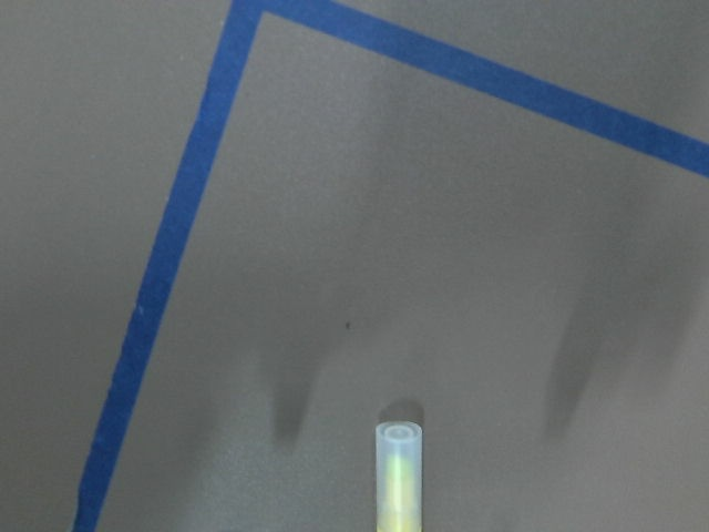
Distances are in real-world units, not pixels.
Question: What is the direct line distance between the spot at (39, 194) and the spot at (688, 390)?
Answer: roughly 234mm

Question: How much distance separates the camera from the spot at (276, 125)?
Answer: roughly 166mm

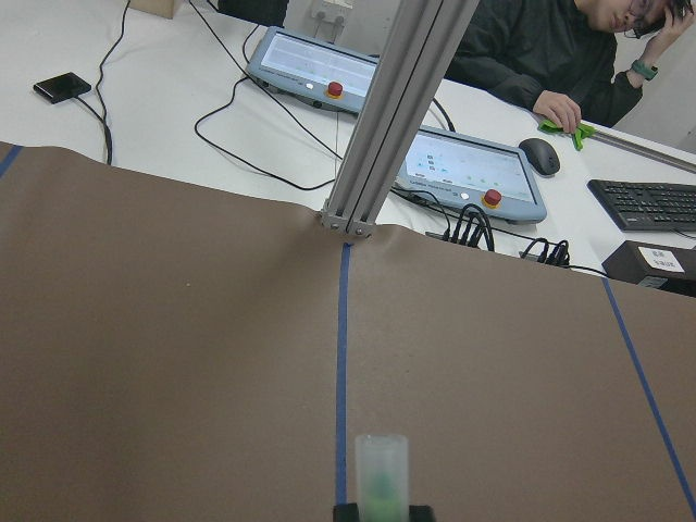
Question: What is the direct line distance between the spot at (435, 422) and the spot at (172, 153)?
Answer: roughly 583mm

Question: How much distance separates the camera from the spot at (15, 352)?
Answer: roughly 438mm

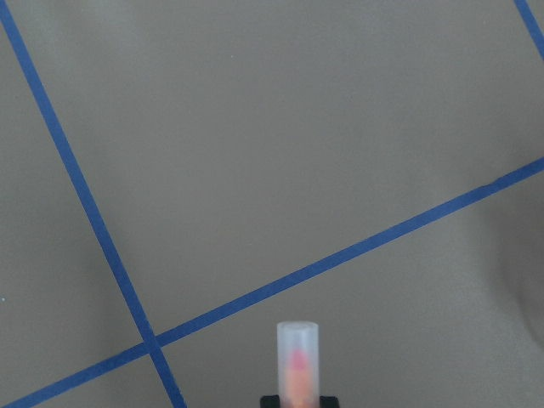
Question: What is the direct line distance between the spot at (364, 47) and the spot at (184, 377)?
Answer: roughly 310mm

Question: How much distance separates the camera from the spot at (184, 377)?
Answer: roughly 320mm

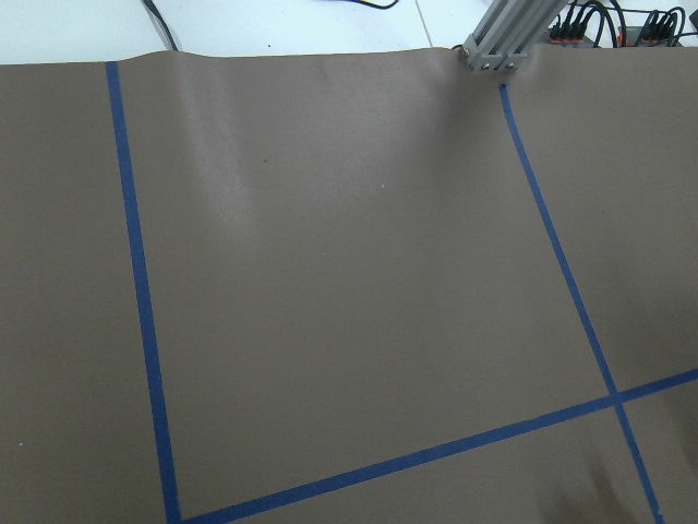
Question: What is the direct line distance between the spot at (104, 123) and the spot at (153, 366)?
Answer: roughly 216mm

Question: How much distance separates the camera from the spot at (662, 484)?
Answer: roughly 466mm

